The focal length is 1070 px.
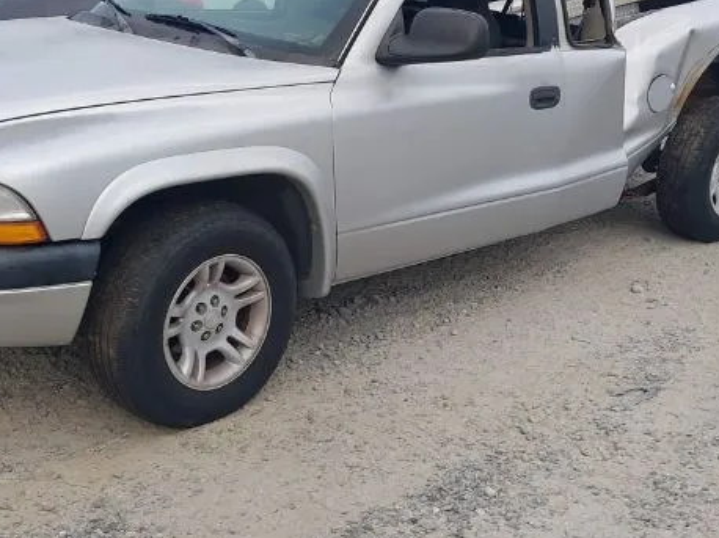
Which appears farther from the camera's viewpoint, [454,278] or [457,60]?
[454,278]

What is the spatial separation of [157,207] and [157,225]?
7 centimetres

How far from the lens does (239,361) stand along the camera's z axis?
3.83 m

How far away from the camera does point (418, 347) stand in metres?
4.60

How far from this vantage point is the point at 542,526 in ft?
11.0

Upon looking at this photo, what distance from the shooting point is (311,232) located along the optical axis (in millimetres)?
3961

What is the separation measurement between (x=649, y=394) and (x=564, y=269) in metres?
1.47

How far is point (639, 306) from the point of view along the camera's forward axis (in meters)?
5.22

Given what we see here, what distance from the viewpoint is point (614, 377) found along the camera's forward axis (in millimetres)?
4437

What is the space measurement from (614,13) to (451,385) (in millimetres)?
2229

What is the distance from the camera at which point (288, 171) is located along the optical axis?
369cm

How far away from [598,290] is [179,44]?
2.49 metres

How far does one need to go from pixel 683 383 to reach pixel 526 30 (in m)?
1.66

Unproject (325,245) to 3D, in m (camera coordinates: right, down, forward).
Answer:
(-0.13, -0.09, 3.96)

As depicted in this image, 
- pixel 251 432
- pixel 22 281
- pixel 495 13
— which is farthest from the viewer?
pixel 495 13

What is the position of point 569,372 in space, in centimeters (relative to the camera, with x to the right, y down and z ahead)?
(86, 42, 445)

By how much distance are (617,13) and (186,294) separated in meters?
3.38

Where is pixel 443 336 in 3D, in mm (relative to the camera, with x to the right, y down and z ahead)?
(366, 295, 4725)

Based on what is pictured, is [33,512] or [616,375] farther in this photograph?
[616,375]

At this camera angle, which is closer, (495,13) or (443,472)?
(443,472)

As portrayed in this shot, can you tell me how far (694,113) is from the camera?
5.87 meters

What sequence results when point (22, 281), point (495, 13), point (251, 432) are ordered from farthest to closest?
1. point (495, 13)
2. point (251, 432)
3. point (22, 281)

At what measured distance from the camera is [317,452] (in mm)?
3702
